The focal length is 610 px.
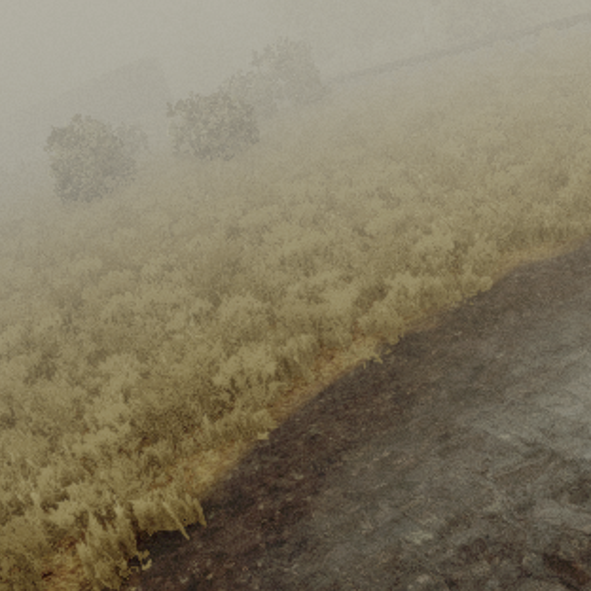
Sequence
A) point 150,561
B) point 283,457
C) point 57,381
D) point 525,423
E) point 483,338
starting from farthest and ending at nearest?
point 57,381
point 483,338
point 283,457
point 525,423
point 150,561

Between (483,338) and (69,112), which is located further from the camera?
(69,112)

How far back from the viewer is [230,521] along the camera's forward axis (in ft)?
16.0

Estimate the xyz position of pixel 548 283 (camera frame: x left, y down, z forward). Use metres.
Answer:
(-2.86, -0.15, 7.06)

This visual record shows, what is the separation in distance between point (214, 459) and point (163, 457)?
1.68 feet

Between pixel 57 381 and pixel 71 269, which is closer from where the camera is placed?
pixel 57 381

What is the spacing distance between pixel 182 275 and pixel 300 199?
3642 millimetres

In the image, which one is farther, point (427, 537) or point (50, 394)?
point (50, 394)

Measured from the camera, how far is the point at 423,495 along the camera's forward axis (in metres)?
4.62

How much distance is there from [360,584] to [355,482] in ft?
3.24

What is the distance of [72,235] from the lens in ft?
47.8

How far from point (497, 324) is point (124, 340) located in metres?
4.70

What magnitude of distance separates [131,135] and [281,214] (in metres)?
20.3

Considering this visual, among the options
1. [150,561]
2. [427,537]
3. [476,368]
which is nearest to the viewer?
[427,537]

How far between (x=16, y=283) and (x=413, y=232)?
8.86m

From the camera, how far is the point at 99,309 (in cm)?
930

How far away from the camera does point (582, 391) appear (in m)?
5.23

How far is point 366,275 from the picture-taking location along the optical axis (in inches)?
301

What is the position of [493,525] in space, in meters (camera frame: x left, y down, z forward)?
(-1.33, 1.56, 4.20)

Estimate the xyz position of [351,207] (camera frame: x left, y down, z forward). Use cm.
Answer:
(-100, -163, 1123)

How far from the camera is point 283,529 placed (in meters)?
4.66

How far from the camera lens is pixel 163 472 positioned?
556cm
